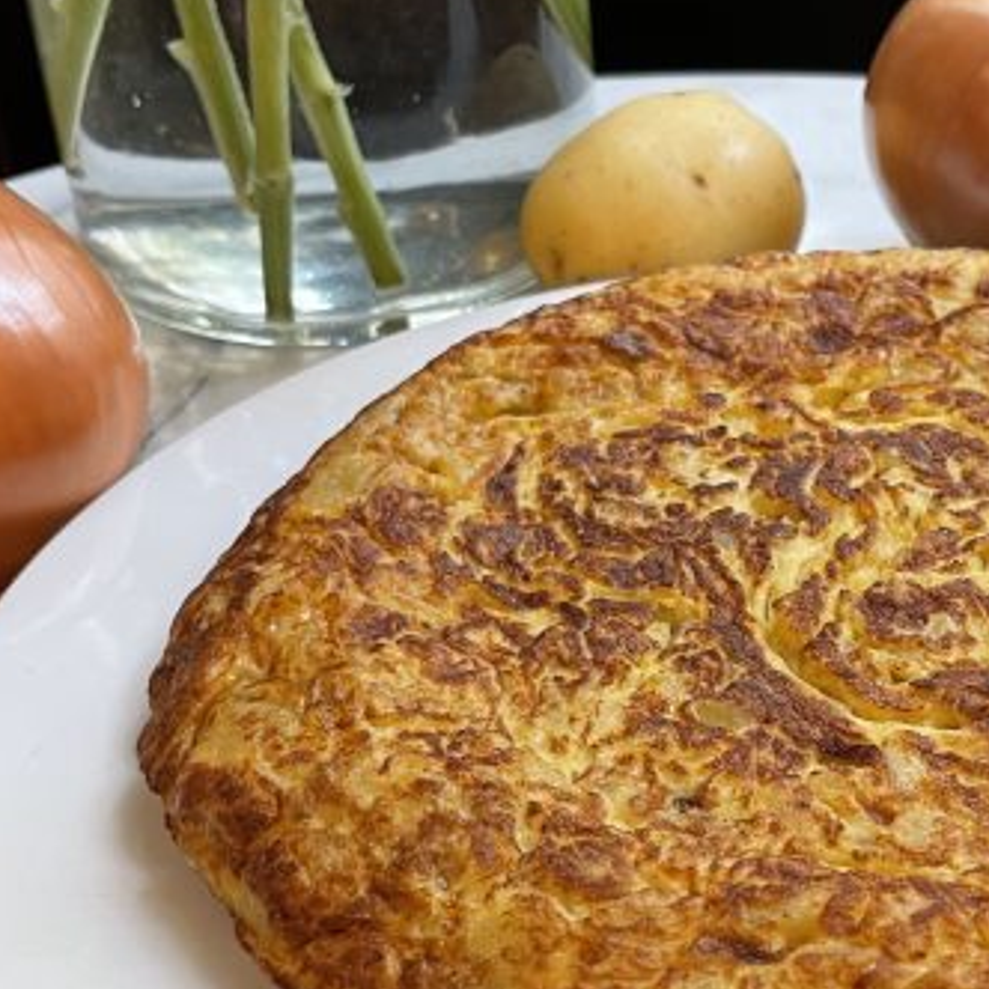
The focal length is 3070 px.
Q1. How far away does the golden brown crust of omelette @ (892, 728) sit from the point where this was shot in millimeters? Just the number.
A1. 494

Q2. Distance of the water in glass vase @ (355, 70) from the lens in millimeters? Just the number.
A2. 633

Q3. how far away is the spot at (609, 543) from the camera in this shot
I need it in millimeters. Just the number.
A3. 530

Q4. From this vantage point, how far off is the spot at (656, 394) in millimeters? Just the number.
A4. 567

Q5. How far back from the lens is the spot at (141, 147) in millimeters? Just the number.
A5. 641

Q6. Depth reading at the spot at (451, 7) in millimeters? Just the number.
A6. 637

